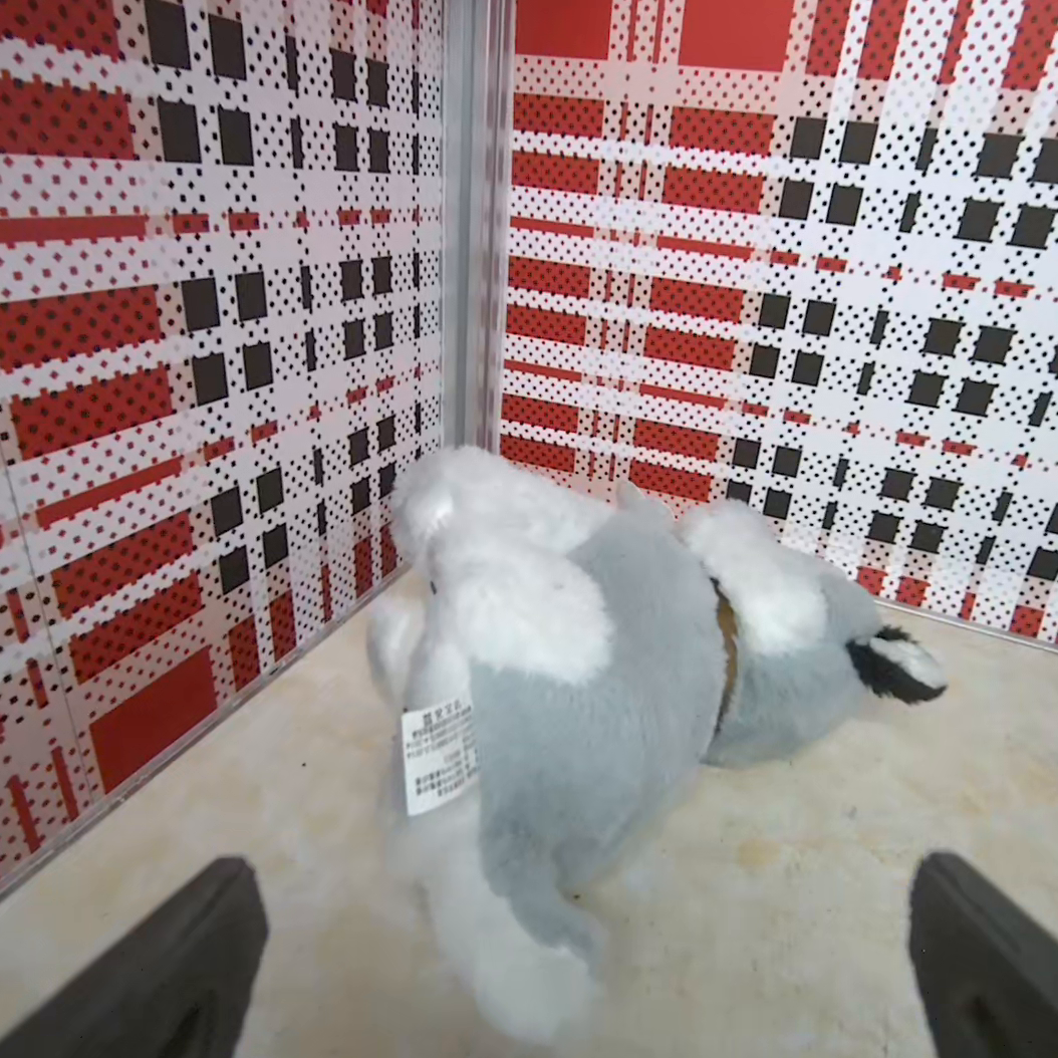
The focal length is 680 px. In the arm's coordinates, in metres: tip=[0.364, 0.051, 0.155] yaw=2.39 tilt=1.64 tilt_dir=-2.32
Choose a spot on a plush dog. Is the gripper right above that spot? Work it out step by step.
Plush dog: pixel (598, 665)
Where the gripper would land: below the picture
Offset right in the picture ~ 0.010 m
Offset up in the picture ~ 0.116 m
Picture right, in the arm's axes = (cos(yaw), sin(yaw)) = (cos(2.39), sin(2.39)) = (-0.731, 0.683)
Picture up, in the arm's axes = (-sin(yaw), cos(yaw)) = (-0.683, -0.731)
Move = offset right * picture right + offset up * picture up = 0.010 * (-0.731, 0.683) + 0.116 * (-0.683, -0.731) = (-0.087, -0.078) m
New position = tip + move = (0.364, 0.051) + (-0.087, -0.078) = (0.277, -0.027) m
Length of the move = sqrt((-0.087)**2 + (-0.078)**2) = 0.117 m
Lined up (within 0.02 m)? 0.117 >= 0.02, so no
